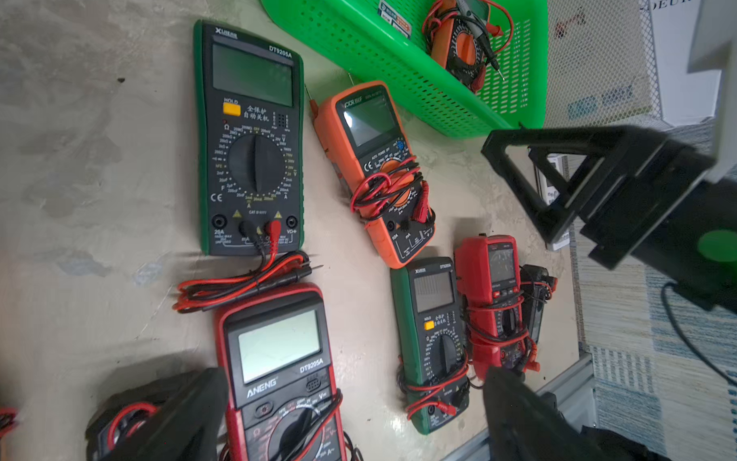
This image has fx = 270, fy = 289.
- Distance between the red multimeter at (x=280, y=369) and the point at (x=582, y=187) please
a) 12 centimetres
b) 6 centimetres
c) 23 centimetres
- c
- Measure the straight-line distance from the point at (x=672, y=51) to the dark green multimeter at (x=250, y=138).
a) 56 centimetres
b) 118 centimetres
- a
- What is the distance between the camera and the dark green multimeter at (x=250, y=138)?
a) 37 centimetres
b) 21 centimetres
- b
